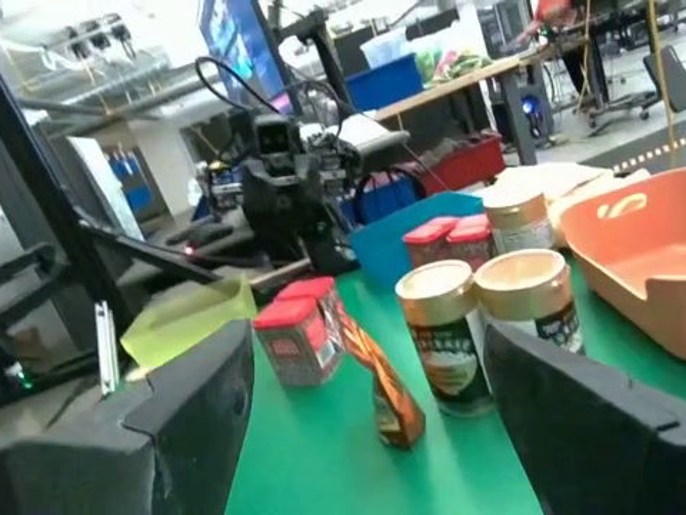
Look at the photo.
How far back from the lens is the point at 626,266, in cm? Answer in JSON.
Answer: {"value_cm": 47}
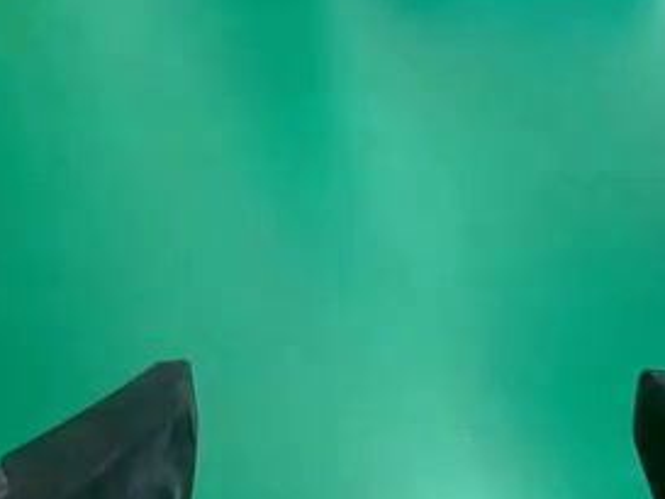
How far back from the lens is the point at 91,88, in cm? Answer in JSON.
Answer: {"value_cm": 30}
